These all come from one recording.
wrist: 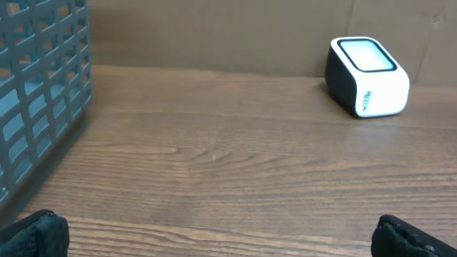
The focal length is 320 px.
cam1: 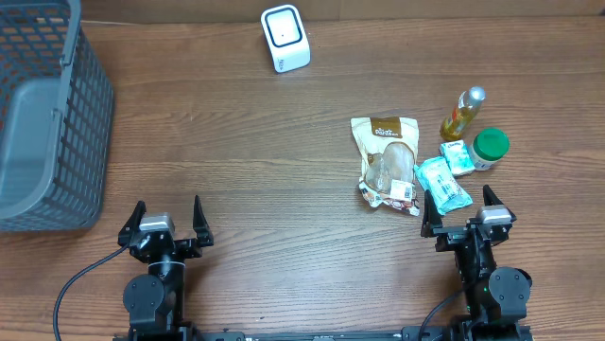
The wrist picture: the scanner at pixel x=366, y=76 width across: 12 cm
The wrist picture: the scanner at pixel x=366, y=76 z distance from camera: 46 cm
